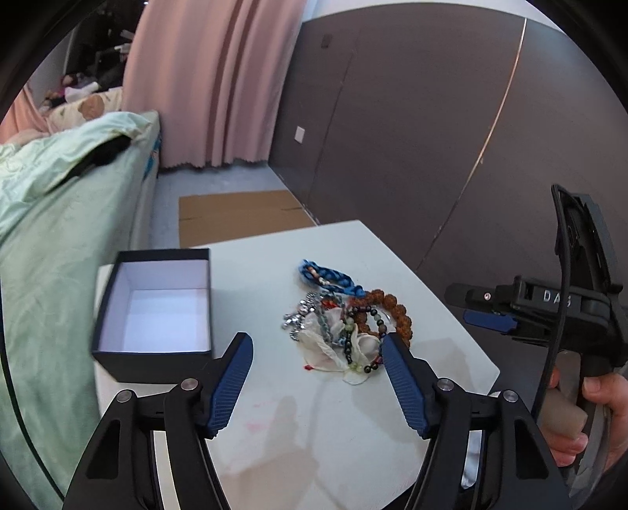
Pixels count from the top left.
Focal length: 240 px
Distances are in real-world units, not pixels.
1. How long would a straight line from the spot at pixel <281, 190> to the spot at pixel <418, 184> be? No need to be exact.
~947 millimeters
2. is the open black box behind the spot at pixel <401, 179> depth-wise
No
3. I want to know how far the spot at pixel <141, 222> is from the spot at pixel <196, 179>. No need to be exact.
~882 millimeters
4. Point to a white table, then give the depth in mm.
<298, 428>, 176 millimeters
